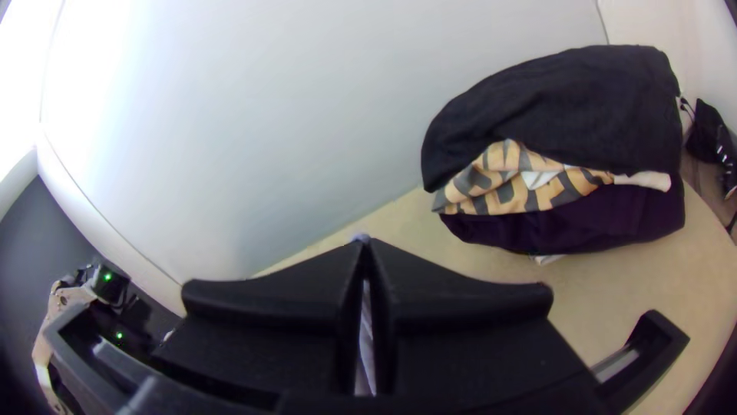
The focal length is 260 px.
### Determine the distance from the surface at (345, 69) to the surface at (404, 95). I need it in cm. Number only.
13.0

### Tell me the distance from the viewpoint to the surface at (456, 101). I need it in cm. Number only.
33.4

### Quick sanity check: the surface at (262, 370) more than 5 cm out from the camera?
No.

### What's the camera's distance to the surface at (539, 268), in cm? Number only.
24.1

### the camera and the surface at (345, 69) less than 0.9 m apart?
Yes.

